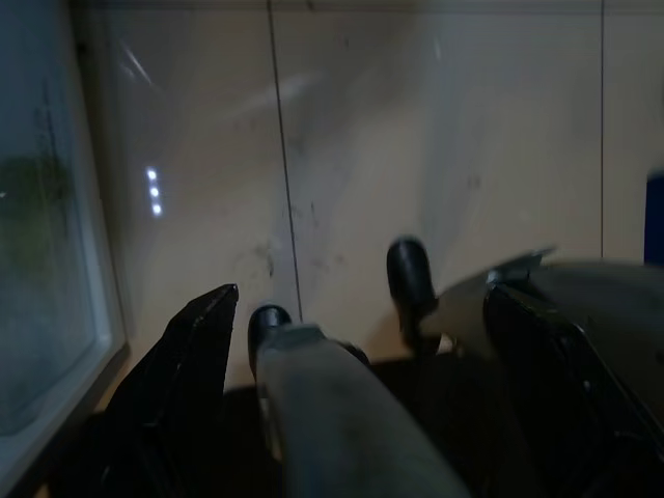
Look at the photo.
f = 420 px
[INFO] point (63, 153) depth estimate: 43 centimeters
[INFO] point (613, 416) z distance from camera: 7 centimeters
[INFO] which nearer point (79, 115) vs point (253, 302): Point (79, 115)
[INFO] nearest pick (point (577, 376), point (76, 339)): Point (577, 376)
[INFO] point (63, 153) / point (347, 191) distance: 37 centimeters
